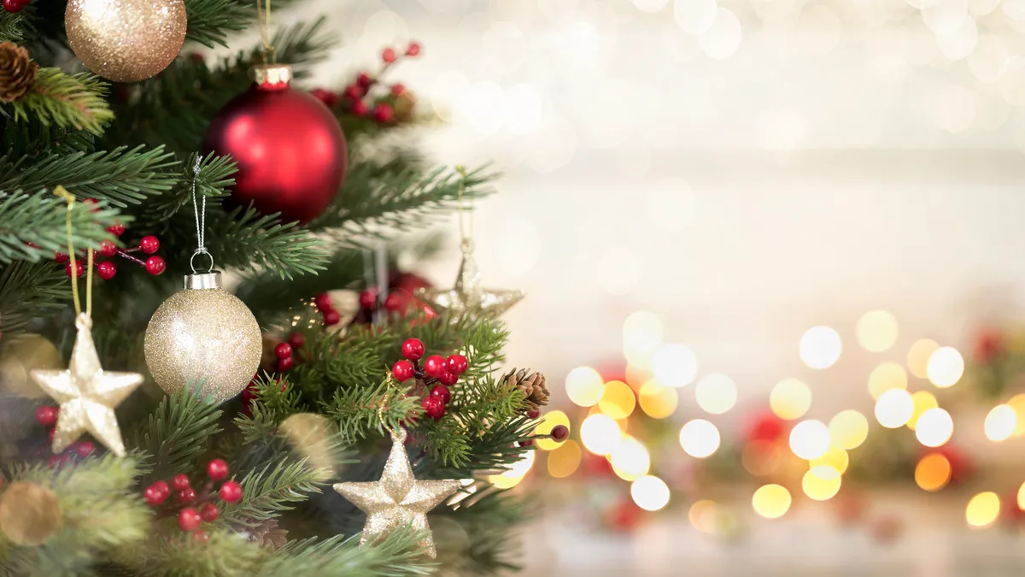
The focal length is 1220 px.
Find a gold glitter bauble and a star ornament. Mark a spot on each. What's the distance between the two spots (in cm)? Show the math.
Gold glitter bauble: pixel (203, 340), depth ≈ 56.4 cm
Star ornament: pixel (87, 394), depth ≈ 52.2 cm
Difference across the image ≈ 4.5 cm
Depth difference = 56.4 - 52.2 = 4.2 cm
Distance = sqrt(difference across the image^2 + depth difference^2) = sqrt(4.5^2 + 4.2^2) = 6.2 cm
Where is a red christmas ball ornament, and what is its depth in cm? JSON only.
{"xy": [281, 147], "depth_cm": 64.2}
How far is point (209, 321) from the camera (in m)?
0.57
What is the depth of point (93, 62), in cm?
58.8
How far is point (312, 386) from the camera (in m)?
0.62
